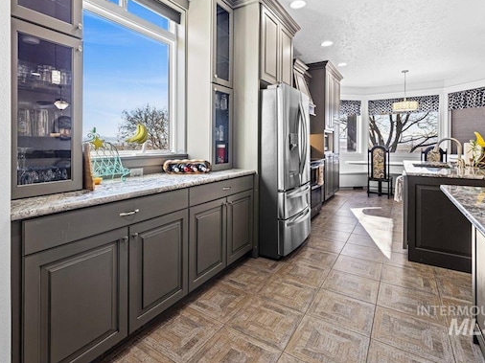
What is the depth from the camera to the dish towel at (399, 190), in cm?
378.9
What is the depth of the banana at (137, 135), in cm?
240.6
